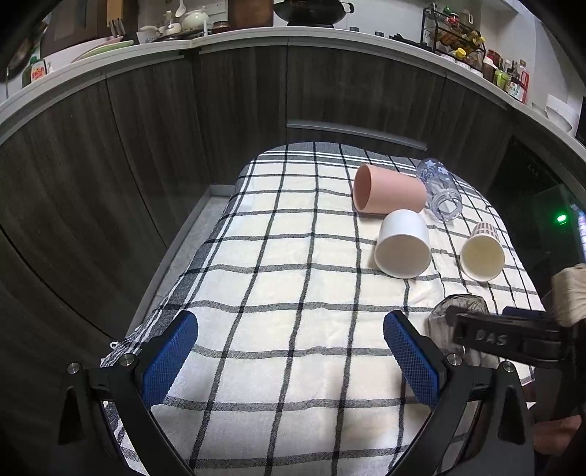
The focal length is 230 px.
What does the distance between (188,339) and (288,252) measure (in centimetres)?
19.2

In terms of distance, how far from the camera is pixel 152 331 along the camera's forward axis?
7.02 inches

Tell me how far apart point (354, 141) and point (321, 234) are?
2.226 feet

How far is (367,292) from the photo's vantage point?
0.239 meters

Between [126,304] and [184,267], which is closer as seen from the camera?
[126,304]

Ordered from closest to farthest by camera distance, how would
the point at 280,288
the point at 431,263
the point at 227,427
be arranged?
the point at 227,427 → the point at 280,288 → the point at 431,263

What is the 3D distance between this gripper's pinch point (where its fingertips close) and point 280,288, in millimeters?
112

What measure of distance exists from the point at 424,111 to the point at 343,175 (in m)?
0.607

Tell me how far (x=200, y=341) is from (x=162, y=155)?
69.6 centimetres

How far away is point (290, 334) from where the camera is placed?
0.206 m

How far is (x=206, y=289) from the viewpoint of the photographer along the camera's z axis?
0.232 meters

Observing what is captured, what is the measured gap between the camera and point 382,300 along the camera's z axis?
0.232 m

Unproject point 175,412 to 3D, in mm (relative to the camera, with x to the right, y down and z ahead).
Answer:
(-103, 147, 143)

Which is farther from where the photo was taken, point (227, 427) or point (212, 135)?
point (212, 135)

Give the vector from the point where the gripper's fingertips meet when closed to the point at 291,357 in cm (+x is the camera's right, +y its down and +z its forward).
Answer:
(0.1, 6.5, 6.0)

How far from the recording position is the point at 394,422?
0.142 metres

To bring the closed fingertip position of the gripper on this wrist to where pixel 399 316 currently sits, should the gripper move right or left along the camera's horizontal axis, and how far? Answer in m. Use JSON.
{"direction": "right", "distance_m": 0.053}

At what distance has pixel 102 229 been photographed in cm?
42.6

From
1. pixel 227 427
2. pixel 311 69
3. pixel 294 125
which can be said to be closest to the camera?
pixel 227 427

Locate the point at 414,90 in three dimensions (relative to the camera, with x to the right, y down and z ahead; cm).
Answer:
(45.3, -58.0, 58.1)

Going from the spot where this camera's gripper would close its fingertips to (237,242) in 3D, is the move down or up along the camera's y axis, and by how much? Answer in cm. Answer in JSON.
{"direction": "up", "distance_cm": 4.3}

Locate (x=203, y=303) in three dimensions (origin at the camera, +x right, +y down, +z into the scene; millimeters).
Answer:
(-92, 58, 220)

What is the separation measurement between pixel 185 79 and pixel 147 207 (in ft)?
1.673

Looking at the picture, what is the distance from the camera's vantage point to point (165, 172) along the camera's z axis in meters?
0.677

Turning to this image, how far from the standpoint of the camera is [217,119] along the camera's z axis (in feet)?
2.603

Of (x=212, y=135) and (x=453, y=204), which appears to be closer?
(x=453, y=204)

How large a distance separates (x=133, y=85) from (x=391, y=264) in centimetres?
74.5
